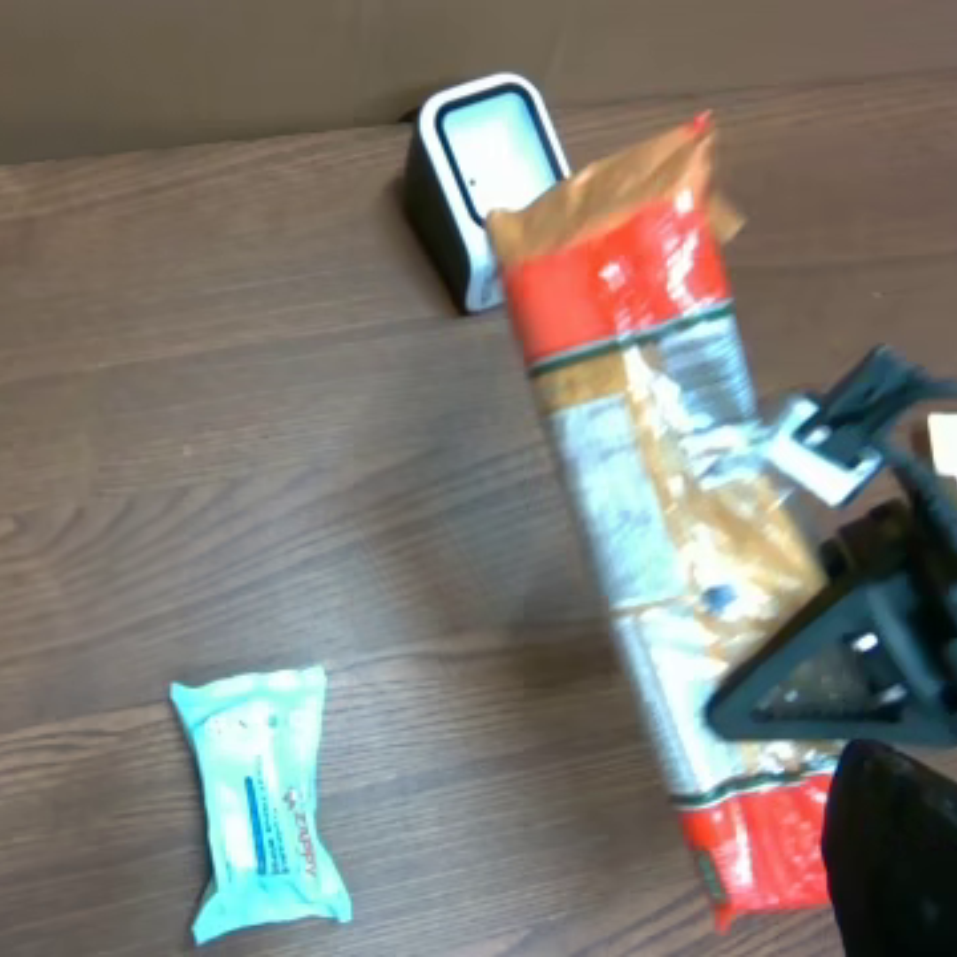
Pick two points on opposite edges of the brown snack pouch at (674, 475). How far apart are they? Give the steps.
Real span ~ 29.4 cm
Edge pixels: (599, 164), (778, 908)
Apparent span = sqrt((778 - 599)**2 + (908 - 164)**2) = 765 px
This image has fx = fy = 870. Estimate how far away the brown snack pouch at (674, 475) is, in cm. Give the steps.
Distance = focal length * real span / apparent span = 870 * 29.4 / 765 = 33.4 cm
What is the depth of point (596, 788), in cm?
49.9
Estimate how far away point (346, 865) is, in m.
0.471
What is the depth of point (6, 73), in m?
0.541
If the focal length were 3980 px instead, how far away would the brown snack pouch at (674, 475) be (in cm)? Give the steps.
Distance = focal length * real span / apparent span = 3980 * 29.4 / 765 = 153.0 cm
